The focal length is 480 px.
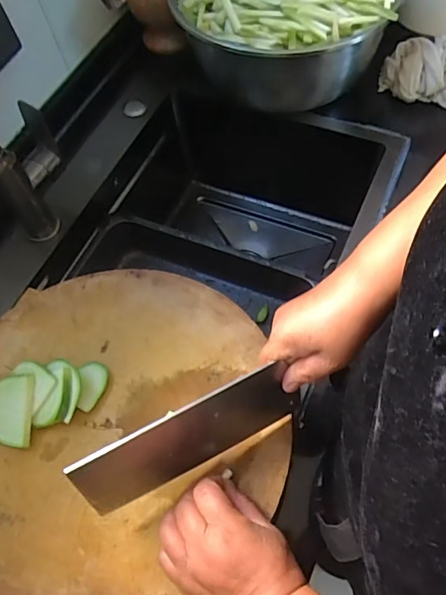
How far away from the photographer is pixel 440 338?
0.191 metres

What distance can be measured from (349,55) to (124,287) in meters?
0.407

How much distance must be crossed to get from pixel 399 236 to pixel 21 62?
1.870ft

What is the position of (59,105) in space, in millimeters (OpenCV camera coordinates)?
(-234, -275, 748)

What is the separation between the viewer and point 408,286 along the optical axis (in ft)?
0.785

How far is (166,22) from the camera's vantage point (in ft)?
2.387

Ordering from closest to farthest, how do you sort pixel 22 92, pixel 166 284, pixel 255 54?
pixel 166 284, pixel 255 54, pixel 22 92

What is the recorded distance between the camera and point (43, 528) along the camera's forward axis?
421mm

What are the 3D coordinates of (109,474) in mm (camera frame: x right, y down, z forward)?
(-84, 135, 362)

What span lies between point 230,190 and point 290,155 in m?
0.126

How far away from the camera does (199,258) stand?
0.775 metres

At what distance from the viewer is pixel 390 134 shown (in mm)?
685

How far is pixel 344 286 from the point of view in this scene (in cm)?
36.2

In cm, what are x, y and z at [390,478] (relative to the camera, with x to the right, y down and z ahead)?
(6.9, 7.5, 18.9)

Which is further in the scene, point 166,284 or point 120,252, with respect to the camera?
point 120,252

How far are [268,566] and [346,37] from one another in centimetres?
59.9

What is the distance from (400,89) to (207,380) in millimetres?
511

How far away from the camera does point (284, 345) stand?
373mm

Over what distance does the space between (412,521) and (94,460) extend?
0.793 feet

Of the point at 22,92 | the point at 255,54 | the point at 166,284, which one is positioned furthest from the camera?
the point at 22,92

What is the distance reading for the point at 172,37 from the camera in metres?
0.750

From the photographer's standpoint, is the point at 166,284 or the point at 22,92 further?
the point at 22,92
